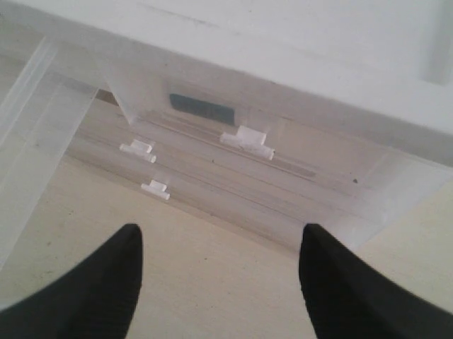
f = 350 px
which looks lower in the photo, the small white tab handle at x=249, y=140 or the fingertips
The fingertips.
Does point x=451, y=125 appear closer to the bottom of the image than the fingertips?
No.
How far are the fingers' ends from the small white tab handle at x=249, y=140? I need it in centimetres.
About 7.7 cm.
